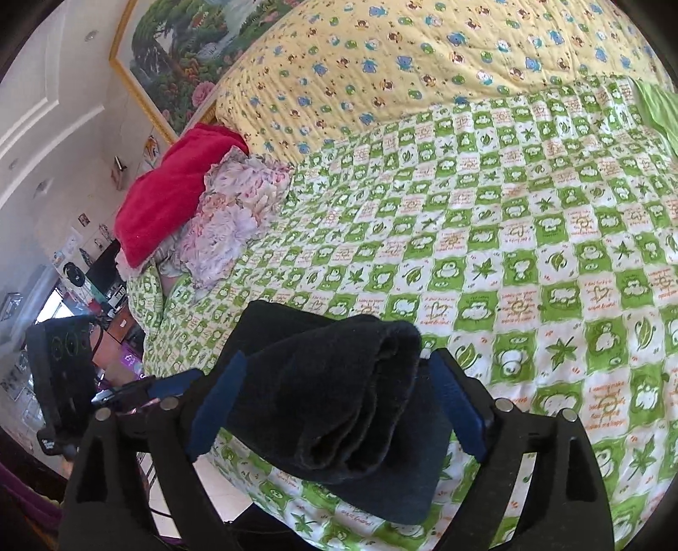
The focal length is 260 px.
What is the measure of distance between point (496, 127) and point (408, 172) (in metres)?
0.197

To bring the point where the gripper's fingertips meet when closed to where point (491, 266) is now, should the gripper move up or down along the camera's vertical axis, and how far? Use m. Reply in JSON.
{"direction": "up", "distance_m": 0.050}

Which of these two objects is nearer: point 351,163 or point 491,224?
point 491,224

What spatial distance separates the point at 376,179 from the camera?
1.627 feet

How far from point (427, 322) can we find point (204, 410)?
22.3 cm

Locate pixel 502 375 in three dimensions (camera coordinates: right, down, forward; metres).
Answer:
(0.133, 0.077, 0.169)

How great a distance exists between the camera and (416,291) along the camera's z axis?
280 mm

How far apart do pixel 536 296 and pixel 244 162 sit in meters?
0.798

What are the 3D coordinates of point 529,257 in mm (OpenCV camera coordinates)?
(199, -23, 216)

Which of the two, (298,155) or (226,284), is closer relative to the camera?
(226,284)

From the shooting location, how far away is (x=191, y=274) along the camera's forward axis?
0.633m

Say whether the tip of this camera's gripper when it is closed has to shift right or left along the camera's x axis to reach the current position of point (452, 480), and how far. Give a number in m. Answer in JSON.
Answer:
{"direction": "right", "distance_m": 0.085}

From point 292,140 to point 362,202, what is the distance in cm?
35.6

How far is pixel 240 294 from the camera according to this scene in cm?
49.5

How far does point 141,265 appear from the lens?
0.578m

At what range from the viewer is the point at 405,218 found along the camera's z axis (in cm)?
37.8

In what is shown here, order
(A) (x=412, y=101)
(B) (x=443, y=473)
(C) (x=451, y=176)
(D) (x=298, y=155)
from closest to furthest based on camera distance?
(B) (x=443, y=473), (C) (x=451, y=176), (A) (x=412, y=101), (D) (x=298, y=155)

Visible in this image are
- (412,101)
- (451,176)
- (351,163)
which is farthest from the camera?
(351,163)

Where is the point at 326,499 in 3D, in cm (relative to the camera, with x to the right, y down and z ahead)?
(-0.9, 19.4, 17.1)

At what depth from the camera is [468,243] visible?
27.7 centimetres

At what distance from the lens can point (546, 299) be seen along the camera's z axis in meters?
0.177

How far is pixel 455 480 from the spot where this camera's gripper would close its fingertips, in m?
0.140

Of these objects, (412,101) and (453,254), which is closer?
(453,254)

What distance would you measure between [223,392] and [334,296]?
0.268 meters

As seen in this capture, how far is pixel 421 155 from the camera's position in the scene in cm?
44.9

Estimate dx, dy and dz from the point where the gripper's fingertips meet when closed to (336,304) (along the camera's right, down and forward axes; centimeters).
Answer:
(-0.1, -0.5, 20.9)

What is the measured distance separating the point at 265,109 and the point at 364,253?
551mm
